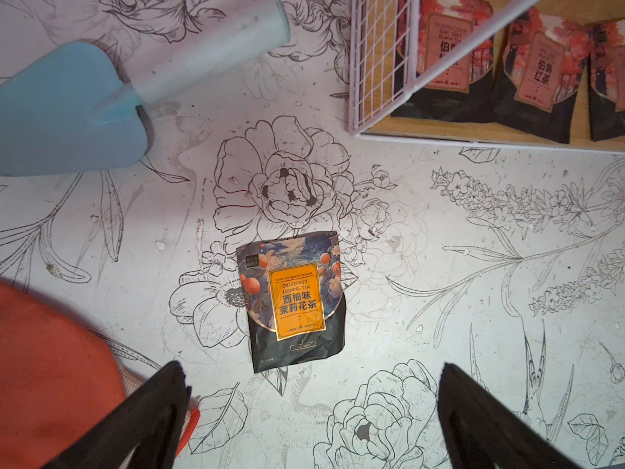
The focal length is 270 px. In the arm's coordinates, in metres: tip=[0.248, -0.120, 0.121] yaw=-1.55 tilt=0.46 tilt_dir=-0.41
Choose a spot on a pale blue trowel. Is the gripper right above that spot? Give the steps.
Pale blue trowel: pixel (58, 121)
Where the gripper would land: (285, 293)
Error right in the picture ≈ -0.140 m
Error up in the picture ≈ 0.110 m
Picture right, in the arm's axes = (cos(yaw), sin(yaw)) = (cos(-1.55), sin(-1.55)) = (0.021, -1.000)
Picture up, in the arm's axes = (-sin(yaw), cos(yaw)) = (1.000, 0.021)
Move = error right × picture right + error up × picture up = -0.140 × (0.021, -1.000) + 0.110 × (1.000, 0.021) = (0.107, 0.142) m
New position = tip + move = (0.248, -0.120) + (0.107, 0.142) = (0.355, 0.022) m
Length of the move = √(0.107² + 0.142²) = 0.178 m
Lined up (within 0.02 m)? 0.178 ≥ 0.02, so no
